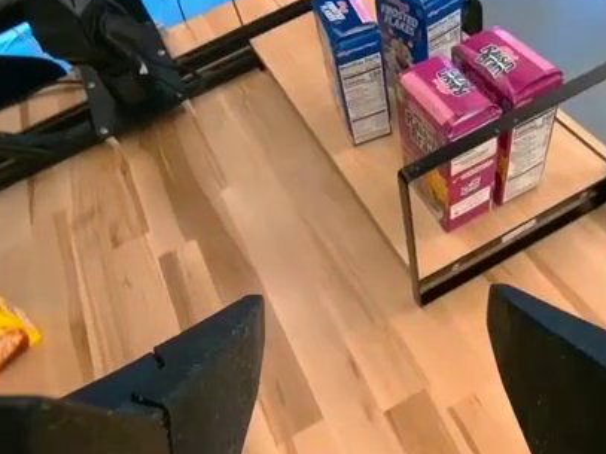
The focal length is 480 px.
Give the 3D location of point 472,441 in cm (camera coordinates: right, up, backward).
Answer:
(12.6, -15.9, -35.2)

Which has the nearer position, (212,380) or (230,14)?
(212,380)

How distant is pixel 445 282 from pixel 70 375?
35.9 cm

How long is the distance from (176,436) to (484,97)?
298 mm

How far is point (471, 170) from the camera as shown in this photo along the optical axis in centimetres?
34.0

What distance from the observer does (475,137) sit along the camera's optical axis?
0.279 m

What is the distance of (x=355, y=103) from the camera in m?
0.432

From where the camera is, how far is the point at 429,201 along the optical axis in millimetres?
399

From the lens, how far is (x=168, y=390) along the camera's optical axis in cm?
6.3

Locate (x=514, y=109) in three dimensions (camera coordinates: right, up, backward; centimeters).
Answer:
(12.7, 7.1, -28.2)

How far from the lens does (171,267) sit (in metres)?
0.508

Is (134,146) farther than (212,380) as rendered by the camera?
Yes

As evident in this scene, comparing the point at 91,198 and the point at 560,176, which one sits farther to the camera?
the point at 91,198

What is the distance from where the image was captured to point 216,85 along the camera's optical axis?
2.159 feet

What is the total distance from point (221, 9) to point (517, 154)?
0.568 m

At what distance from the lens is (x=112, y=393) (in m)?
0.063

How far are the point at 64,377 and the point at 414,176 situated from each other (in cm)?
38.6

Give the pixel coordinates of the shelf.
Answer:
[322,96]
